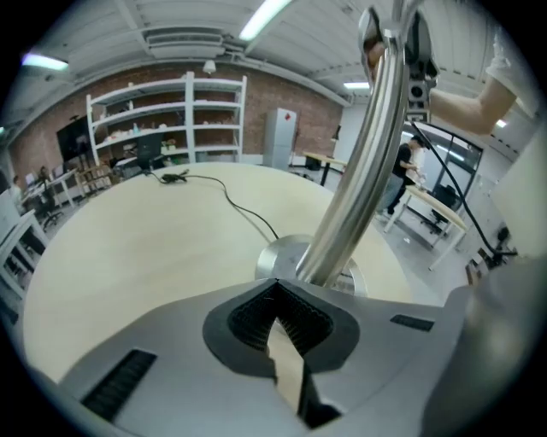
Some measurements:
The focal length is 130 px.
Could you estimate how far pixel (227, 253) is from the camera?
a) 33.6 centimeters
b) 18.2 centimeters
b
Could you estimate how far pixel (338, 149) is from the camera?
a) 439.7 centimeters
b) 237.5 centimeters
a
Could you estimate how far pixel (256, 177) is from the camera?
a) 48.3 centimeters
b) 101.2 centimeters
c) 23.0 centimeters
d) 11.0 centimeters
a
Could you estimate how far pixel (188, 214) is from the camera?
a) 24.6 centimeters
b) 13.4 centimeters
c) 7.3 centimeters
a
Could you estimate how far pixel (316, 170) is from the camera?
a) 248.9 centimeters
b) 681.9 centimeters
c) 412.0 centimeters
c
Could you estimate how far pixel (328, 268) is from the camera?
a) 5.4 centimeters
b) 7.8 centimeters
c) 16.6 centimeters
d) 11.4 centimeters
d
